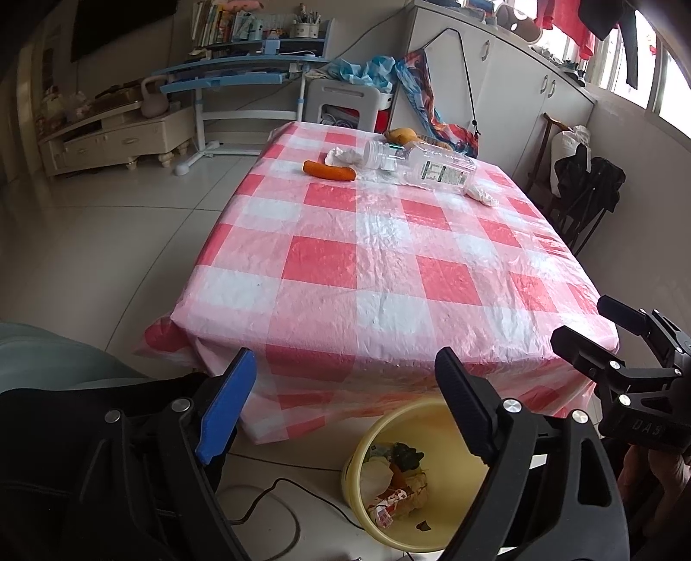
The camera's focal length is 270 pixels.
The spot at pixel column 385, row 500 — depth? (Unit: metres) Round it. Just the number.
0.29
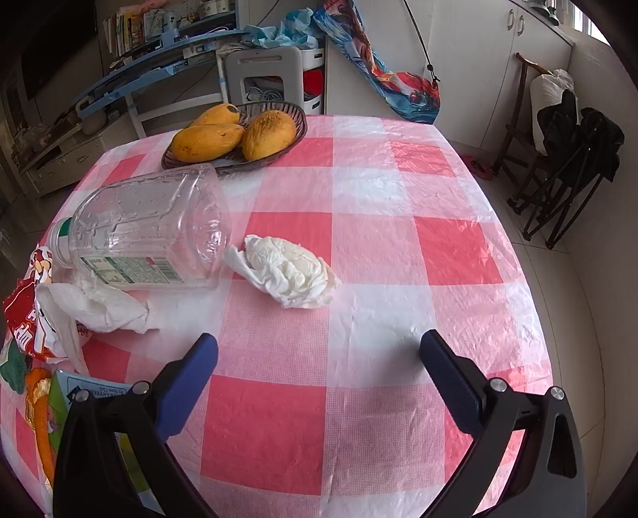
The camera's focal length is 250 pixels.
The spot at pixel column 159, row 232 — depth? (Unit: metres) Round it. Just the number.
0.09
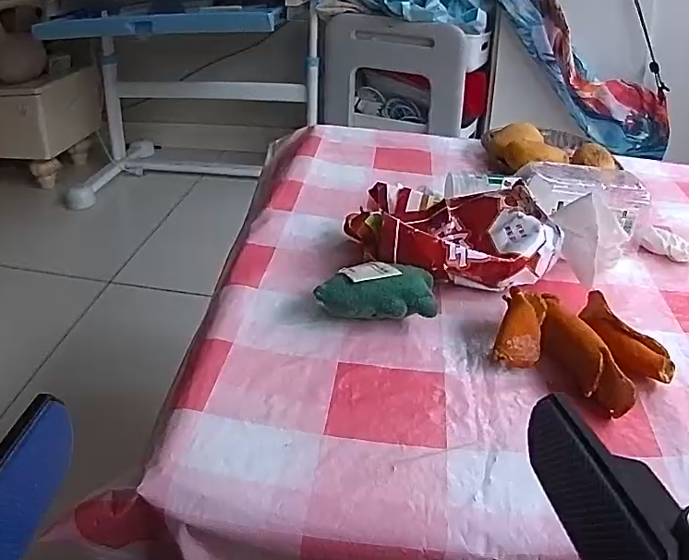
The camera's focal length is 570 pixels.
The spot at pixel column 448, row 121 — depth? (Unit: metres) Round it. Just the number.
1.25
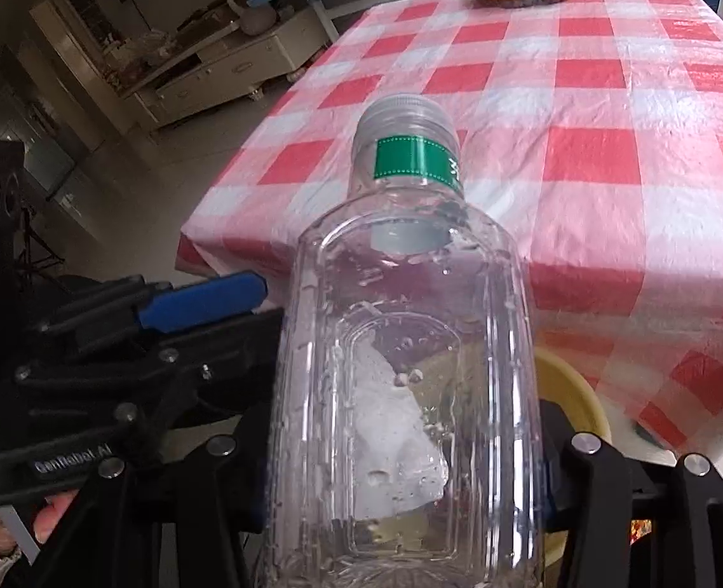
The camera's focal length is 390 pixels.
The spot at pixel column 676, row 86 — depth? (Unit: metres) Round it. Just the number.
0.18
